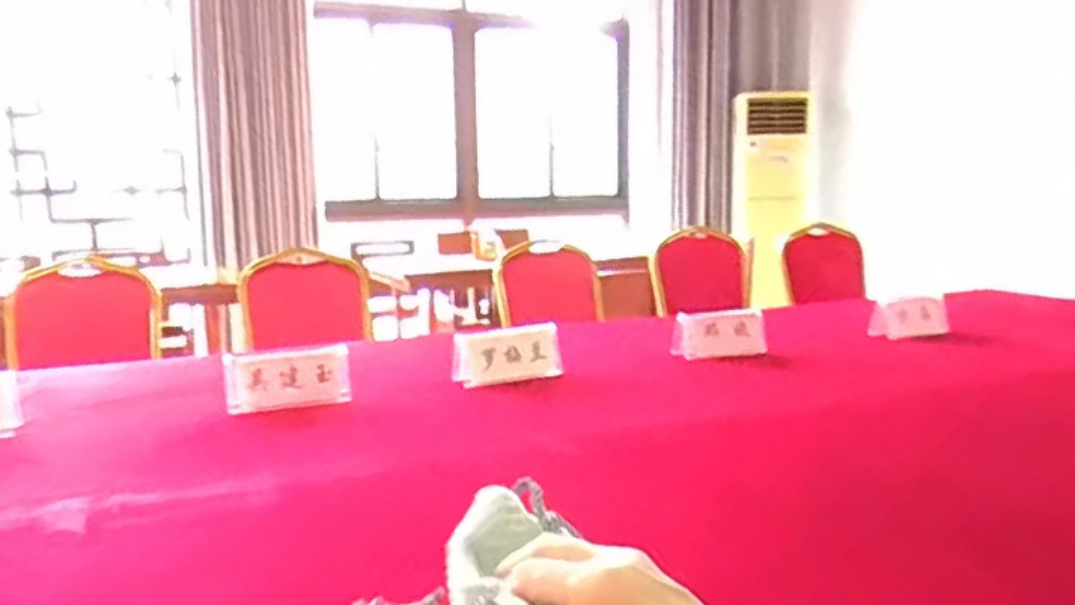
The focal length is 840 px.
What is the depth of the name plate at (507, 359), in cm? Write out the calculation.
Opposite edges: (453, 363), (560, 350)
Real span: about 22.7 cm
Apparent span = sqrt((560 - 453)^2 + (363 - 350)^2) = 108 px
Depth = focal length * real span / apparent span = 840 * 22.7 / 108 = 176.6 cm
